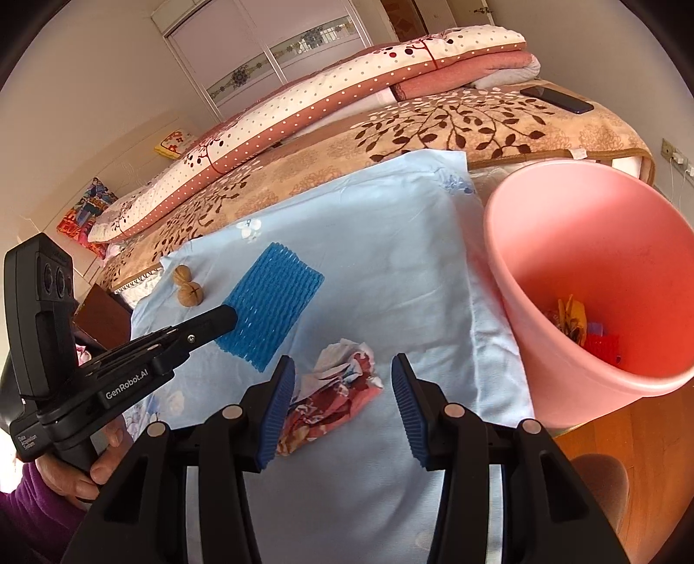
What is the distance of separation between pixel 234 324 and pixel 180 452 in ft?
0.396

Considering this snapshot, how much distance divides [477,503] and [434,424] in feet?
0.111

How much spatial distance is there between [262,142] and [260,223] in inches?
13.86

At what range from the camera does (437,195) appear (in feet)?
0.813

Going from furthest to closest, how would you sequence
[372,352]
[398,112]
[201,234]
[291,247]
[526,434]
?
[201,234] → [398,112] → [291,247] → [372,352] → [526,434]

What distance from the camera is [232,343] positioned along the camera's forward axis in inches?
6.91

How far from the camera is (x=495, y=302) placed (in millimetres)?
158

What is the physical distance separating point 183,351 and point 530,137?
472 mm

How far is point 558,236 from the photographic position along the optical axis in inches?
8.50

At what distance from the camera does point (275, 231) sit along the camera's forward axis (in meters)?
0.347

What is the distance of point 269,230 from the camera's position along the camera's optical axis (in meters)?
0.355

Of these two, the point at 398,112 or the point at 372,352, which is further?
the point at 398,112

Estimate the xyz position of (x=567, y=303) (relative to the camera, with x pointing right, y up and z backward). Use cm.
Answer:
(29.2, -1.1, -25.9)

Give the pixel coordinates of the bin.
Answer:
(607, 278)

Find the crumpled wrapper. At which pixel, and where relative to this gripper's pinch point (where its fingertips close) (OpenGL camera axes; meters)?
[336, 391], offset (-0.006, -0.021, -0.024)

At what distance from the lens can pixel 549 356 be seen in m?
0.110

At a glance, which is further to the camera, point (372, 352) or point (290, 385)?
point (372, 352)

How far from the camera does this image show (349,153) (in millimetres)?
394

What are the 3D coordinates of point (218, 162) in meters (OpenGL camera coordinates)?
(-0.343, 0.360, -0.605)
